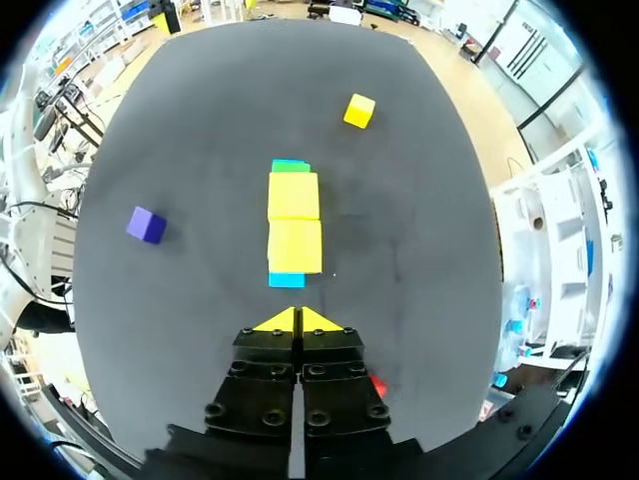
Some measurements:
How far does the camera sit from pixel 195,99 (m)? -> I'd estimate 0.241 meters.
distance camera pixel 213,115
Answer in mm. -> That's 235 millimeters.
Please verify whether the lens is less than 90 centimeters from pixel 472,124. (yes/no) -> yes
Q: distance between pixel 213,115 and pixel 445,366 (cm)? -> It's about 45.8 centimeters.
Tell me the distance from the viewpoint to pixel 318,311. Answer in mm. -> Somewhere near 196 millimeters.
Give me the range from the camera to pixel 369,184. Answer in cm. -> 22.9 centimeters or so.
